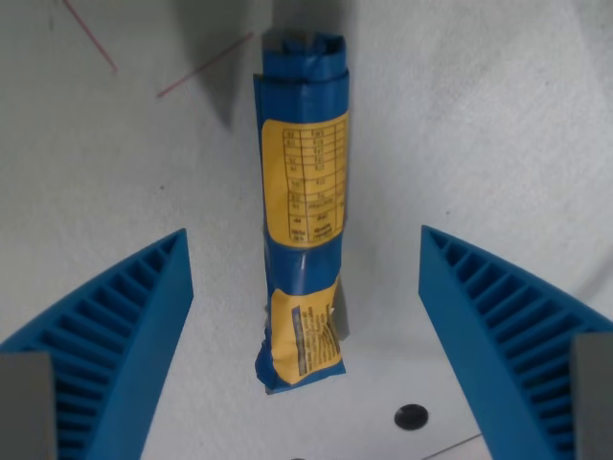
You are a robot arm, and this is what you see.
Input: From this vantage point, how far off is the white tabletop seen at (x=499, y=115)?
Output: The estimated depth of the white tabletop seen at (x=499, y=115) from the camera is 23.8 cm.
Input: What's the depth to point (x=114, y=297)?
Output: From where the picture was taken, point (x=114, y=297) is about 12.2 cm away.
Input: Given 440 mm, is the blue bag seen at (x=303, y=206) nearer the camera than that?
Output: yes
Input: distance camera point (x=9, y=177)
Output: Point (x=9, y=177) is at a depth of 24.3 cm.
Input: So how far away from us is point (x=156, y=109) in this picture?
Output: Point (x=156, y=109) has a depth from the camera of 23.2 cm.
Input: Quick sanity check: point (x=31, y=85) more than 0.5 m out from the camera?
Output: no
